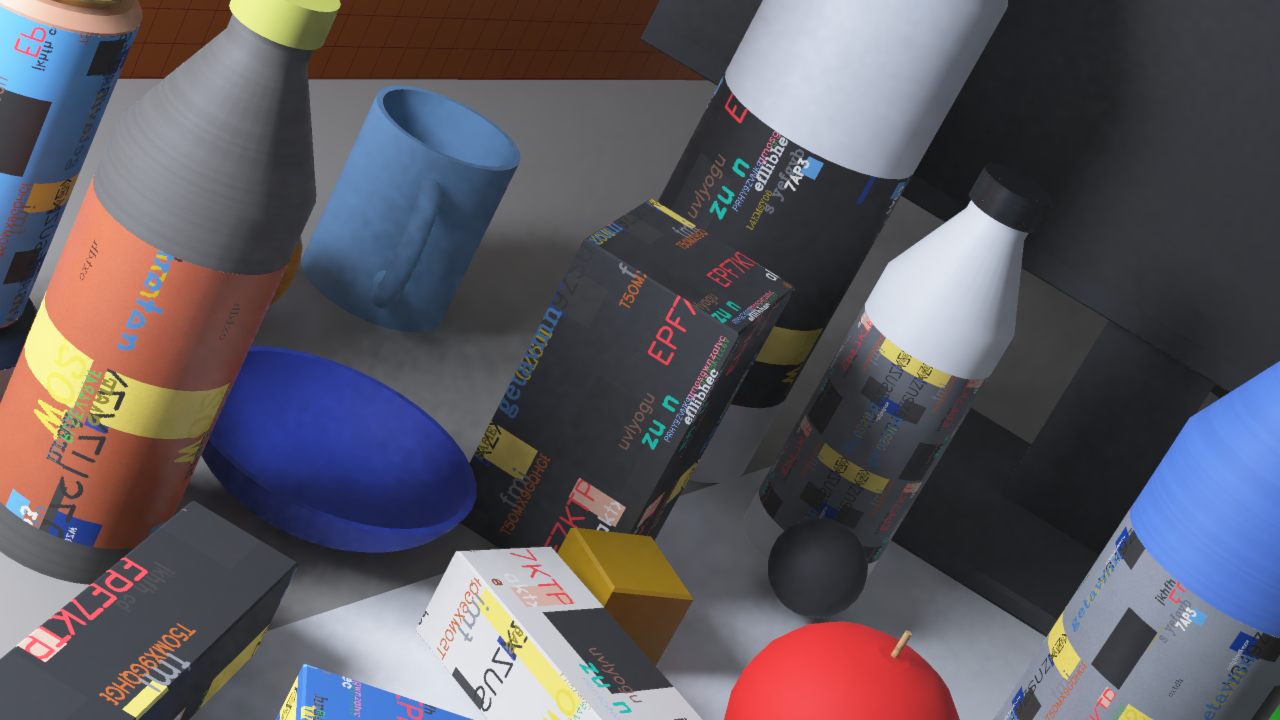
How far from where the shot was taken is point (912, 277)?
3.192ft

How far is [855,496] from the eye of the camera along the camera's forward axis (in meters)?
1.00

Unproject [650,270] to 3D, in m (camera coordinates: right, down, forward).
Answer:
(0.004, -0.032, 0.883)

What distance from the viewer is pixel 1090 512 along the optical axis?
1.15 metres

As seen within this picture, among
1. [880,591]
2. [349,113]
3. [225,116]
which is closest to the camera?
[225,116]

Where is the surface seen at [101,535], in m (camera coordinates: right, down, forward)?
(-0.170, 0.056, 0.783)

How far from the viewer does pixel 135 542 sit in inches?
31.22

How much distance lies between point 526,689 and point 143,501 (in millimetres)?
139

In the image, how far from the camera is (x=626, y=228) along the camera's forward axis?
907 mm

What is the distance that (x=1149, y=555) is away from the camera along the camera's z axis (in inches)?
31.64

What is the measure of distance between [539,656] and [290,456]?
15.0 cm

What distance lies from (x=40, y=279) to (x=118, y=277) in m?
0.21

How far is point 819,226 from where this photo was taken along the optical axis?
99.5cm

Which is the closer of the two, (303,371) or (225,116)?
(225,116)

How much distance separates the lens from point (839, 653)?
0.82 m

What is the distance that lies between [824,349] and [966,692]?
28.2 cm

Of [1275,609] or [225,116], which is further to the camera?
[1275,609]
